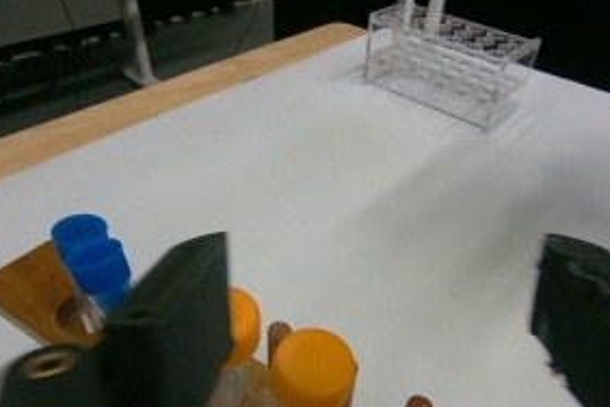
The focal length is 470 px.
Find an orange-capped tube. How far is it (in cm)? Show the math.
Position in the image: (312, 366)
Opposite edges: (277, 403), (344, 404)
Size in pixels = sqrt((344 - 277)**2 + (404 - 403)**2) = 67 px
Real size ~ 1.7 cm
Depth = focal length * real size / size in pixels = 470 * 1.7 / 67 = 11.9 cm
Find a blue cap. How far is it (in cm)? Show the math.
Position in the image: (81, 228)
Opposite edges: (56, 243), (101, 218)
Size in pixels = sqrt((101 - 56)**2 + (243 - 218)**2) = 51 px
Real size ~ 1.6 cm
Depth = focal length * real size / size in pixels = 470 * 1.6 / 51 = 14.7 cm
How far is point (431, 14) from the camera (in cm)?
45.8
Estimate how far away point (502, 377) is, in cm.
26.3
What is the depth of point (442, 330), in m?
0.284
